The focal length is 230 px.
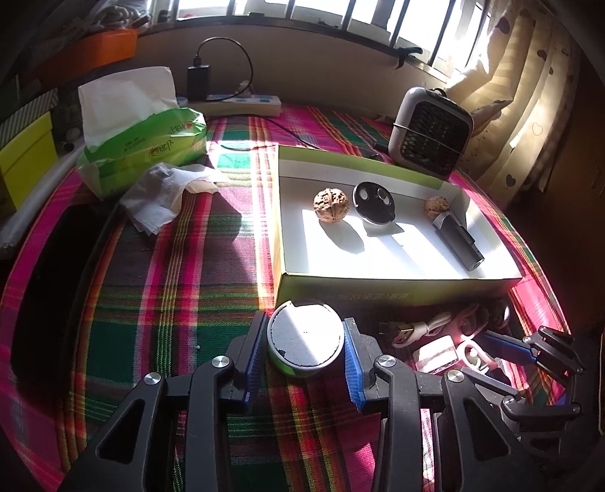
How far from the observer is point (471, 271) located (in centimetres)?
19.3

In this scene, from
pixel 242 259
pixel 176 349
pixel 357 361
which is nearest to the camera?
pixel 357 361

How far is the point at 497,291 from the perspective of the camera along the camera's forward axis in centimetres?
16.1

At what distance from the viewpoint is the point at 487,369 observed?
4.27 inches

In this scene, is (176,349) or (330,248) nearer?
(176,349)

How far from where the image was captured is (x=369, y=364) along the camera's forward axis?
0.077 m

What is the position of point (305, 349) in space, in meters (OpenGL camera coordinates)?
(0.001, -0.038, -0.092)

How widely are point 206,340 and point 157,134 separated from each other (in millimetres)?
205

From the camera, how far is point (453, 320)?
13.6 cm

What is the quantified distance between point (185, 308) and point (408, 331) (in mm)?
132

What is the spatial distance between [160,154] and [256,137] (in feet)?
0.473

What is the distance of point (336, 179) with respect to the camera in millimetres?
230

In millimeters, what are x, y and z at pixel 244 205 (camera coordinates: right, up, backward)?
(-48, 44, -188)

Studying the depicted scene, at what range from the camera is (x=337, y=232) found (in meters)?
0.185

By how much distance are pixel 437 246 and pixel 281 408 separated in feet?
0.658

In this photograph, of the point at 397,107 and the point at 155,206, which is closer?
the point at 155,206

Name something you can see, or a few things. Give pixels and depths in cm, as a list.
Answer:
- plaid cloth [170,303]: 12.3 cm
- black round disc [373,204]: 19.6 cm
- white lid [305,343]: 9.4 cm

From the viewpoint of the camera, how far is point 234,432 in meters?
0.087
